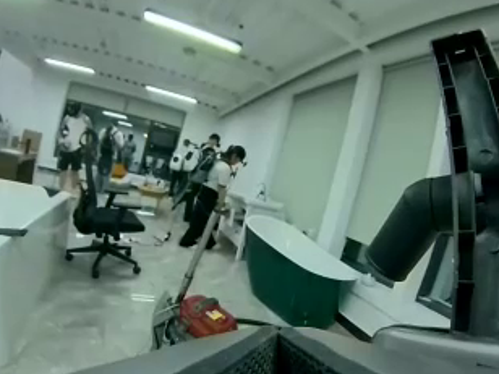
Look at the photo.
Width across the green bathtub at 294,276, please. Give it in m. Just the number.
0.941
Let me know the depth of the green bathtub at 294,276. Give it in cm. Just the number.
178.4
